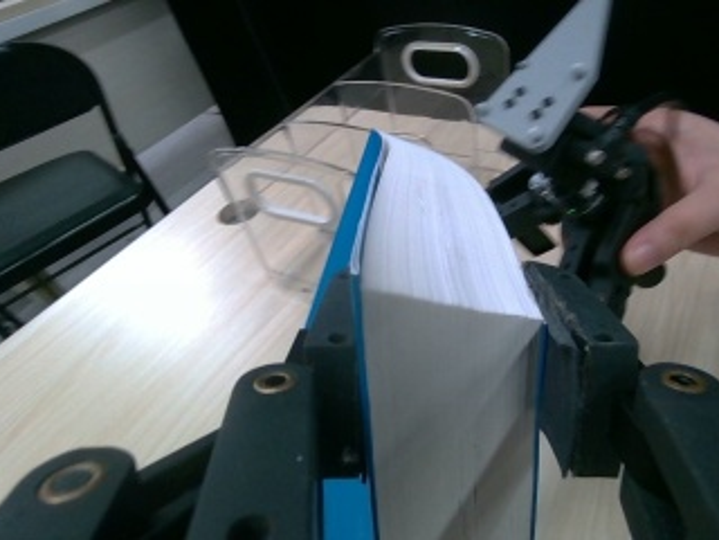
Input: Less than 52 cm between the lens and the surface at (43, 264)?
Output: No
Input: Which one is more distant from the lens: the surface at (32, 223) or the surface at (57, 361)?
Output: The surface at (32, 223)
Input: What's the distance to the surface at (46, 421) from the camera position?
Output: 40.3 cm
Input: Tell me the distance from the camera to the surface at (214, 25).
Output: 145.9 cm
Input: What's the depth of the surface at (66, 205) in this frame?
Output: 118.0 cm
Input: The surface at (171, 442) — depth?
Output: 36.5 cm
